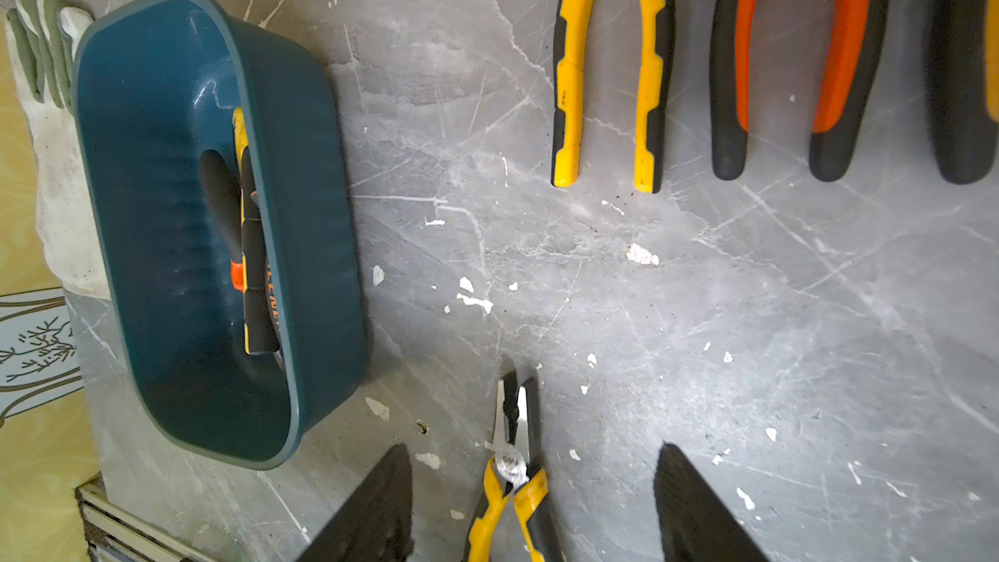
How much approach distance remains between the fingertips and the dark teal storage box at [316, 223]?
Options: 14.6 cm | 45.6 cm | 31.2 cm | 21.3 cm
14.6 cm
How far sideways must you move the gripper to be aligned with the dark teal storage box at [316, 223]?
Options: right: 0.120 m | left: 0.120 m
left: 0.120 m
